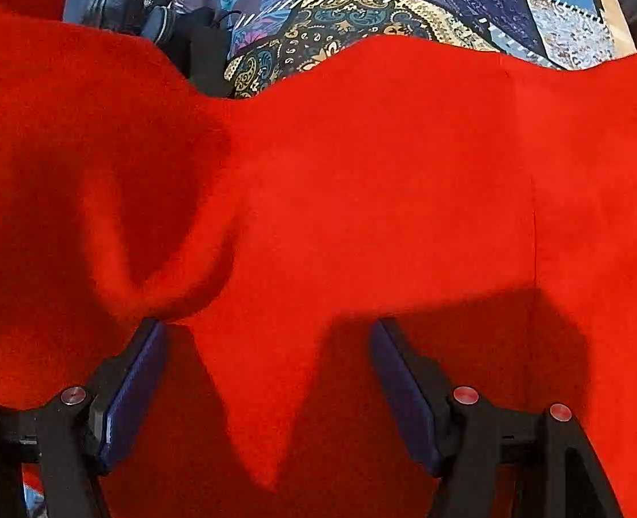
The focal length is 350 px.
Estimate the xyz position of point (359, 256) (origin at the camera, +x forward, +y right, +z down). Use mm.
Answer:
(126, 15, -1)

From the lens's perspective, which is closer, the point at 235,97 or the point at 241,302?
the point at 241,302

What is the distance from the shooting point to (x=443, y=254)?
0.121 metres

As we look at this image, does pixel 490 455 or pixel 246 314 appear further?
pixel 246 314

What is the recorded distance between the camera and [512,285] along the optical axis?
0.113 m

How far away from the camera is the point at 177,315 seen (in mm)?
121

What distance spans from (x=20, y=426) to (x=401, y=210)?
137 mm

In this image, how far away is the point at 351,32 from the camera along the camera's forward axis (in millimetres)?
178

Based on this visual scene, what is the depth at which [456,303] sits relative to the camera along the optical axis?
115mm

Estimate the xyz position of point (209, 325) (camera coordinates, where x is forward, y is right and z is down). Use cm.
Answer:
(12.4, -4.0, 2.5)

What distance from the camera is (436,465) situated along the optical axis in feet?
0.212

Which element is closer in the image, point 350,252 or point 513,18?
point 350,252

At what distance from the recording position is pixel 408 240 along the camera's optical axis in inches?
4.89

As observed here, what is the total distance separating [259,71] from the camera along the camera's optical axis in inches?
7.88

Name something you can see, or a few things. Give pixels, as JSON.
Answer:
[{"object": "bright red fleece cloth", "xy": [333, 212]}]

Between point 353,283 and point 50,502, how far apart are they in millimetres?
110

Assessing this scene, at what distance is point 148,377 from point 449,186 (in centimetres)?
12.0

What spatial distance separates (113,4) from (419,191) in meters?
0.232
